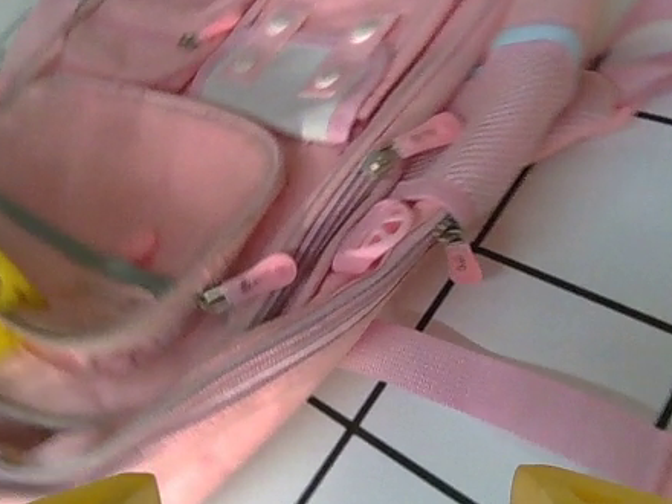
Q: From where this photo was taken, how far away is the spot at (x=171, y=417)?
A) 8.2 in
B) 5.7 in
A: A)
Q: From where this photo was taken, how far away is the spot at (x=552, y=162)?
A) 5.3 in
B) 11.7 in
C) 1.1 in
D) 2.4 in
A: B)
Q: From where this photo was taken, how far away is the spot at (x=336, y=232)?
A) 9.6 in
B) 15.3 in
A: A)
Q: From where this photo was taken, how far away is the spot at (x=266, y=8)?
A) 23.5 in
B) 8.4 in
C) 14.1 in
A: C)
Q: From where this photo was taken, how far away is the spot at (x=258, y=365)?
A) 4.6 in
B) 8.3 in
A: B)
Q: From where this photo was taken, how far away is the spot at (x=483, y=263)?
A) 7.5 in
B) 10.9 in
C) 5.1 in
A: B)
